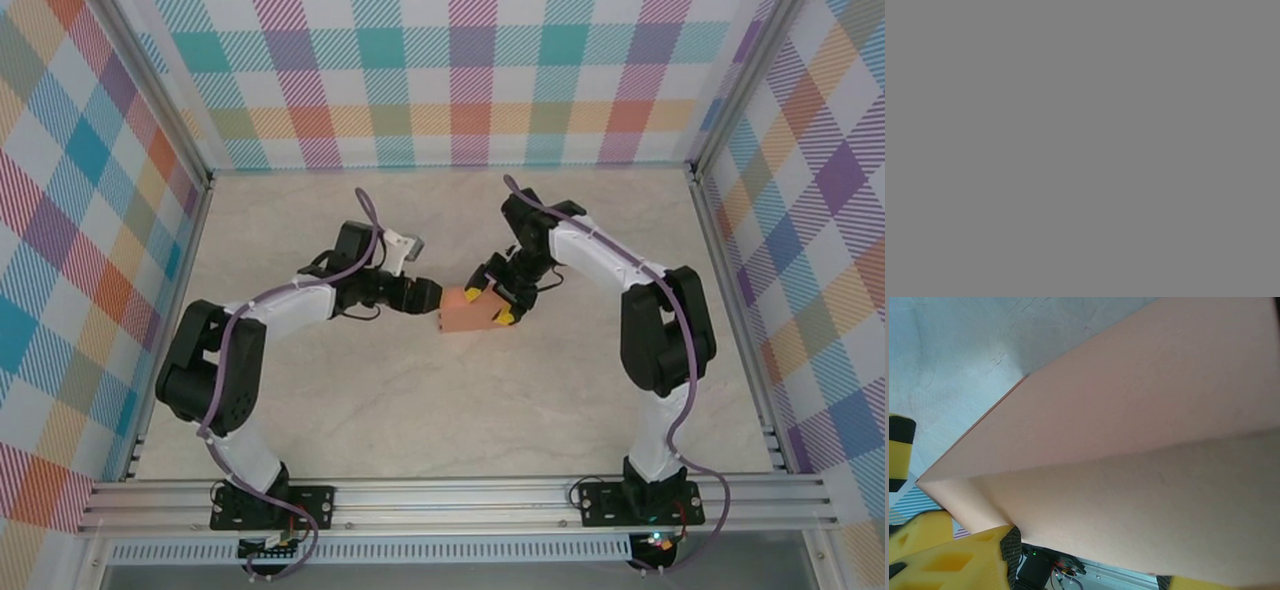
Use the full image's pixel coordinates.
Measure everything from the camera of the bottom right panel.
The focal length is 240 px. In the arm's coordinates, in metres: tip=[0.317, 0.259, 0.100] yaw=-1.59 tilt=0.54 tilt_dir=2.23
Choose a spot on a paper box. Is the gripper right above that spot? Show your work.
Paper box: pixel (1133, 450)
Spot straight below the gripper: (1145, 406)
Error right in the image ~ 0.013 m (measured in the arm's xy plane; from this camera angle, the point appears left of the landing spot)
Error up in the image ~ 0.058 m (measured in the arm's xy plane; from this camera angle, the point appears below the landing spot)
Image right, in the arm's axes = (cos(yaw), sin(yaw)) = (cos(-1.59), sin(-1.59)) = (-0.019, -1.000)
Image up, in the arm's axes = (-sin(yaw), cos(yaw)) = (1.000, -0.019)
Move = error right * image right + error up * image up = 0.013 * (-0.019, -1.000) + 0.058 * (1.000, -0.019) = (0.058, -0.014) m
New position = tip + move = (0.317, 0.259) + (0.058, -0.014) = (0.375, 0.245) m
Length of the move = sqrt(0.058**2 + (-0.014)**2) = 0.060 m
Lined up (within 0.02 m)? 0.060 >= 0.02, so no
